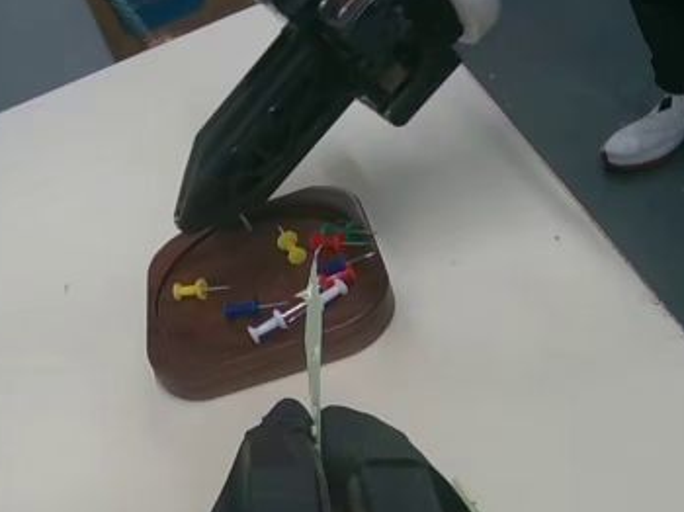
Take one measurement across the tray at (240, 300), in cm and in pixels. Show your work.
Physical span ≈ 8.8 cm
Edges: (147, 331), (379, 254)
Span in pixels = sqrt((379 - 147)^2 + (331 - 254)^2) = 244 px
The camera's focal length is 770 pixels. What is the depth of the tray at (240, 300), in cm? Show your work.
Depth = focal length * physical span / span in pixels = 770 * 8.8 / 244 = 27.8 cm
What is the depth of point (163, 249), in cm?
31.5
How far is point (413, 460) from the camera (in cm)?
7.8
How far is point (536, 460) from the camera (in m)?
0.205
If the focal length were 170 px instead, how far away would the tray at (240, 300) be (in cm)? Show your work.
Depth = focal length * physical span / span in pixels = 170 * 8.8 / 244 = 6.1 cm
